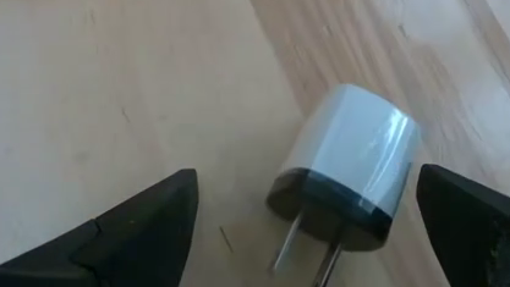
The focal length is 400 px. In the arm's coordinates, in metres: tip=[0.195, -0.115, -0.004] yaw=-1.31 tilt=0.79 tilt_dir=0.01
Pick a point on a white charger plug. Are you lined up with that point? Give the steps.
White charger plug: at (354, 164)
Going straight down, the gripper lands at: (313, 181)
Error right in the image ≈ 0.005 m
Error up in the image ≈ 0.001 m
Image right, in the arm's axes = (cos(yaw), sin(yaw)) = (cos(-1.31), sin(-1.31)) = (0.258, -0.966)
Image up, in the arm's axes = (-sin(yaw), cos(yaw)) = (0.966, 0.258)
Move = error right × image right + error up × image up = 0.005 × (0.258, -0.966) + 0.001 × (0.966, 0.258) = (0.002, -0.005) m
Goal = tip + move = (0.195, -0.115) + (0.002, -0.005) = (0.197, -0.120) m
Length of the move = √(0.002² + (-0.005)²) = 0.005 m
Lined up (within 0.02 m)? 0.005 < 0.02, so yes
